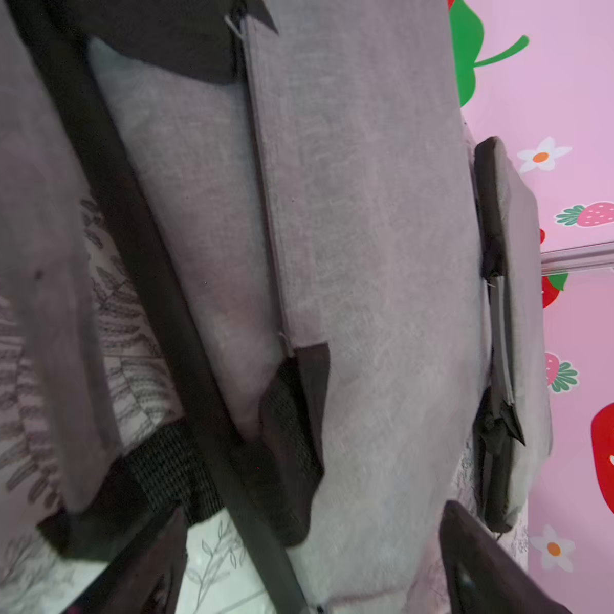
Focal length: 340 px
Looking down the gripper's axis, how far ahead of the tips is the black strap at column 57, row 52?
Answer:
That'd be 0.032 meters.
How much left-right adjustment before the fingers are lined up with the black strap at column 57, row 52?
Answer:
Best guess: 0.059 meters left.
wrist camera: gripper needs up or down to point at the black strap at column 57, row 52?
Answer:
Direction: up.
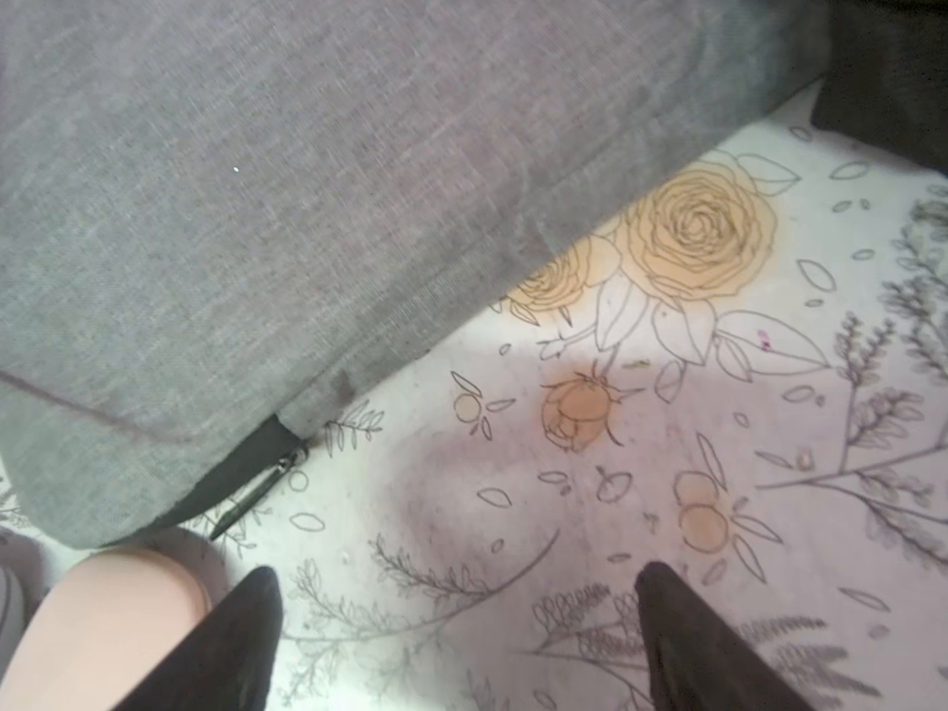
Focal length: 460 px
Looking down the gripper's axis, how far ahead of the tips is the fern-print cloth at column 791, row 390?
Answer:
That'd be 0.033 meters.
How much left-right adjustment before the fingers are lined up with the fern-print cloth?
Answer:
Best guess: 0.082 meters right.
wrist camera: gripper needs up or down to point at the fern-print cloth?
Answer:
Direction: up.
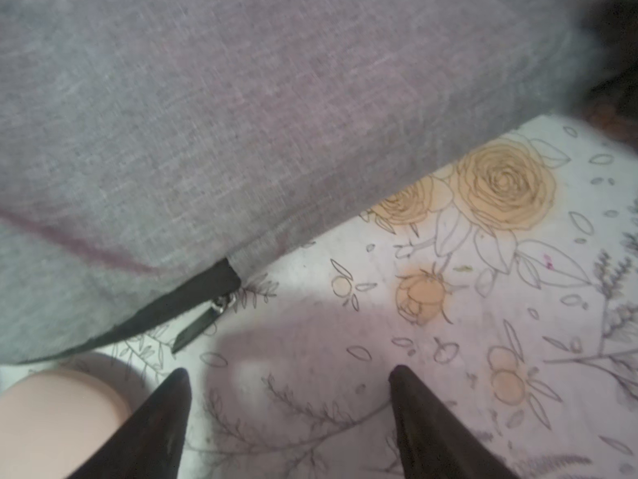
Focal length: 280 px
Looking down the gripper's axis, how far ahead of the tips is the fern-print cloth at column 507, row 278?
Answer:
That'd be 0.024 meters.
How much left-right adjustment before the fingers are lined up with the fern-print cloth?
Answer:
Best guess: 0.083 meters right.
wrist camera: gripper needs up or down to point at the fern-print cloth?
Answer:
Direction: up.
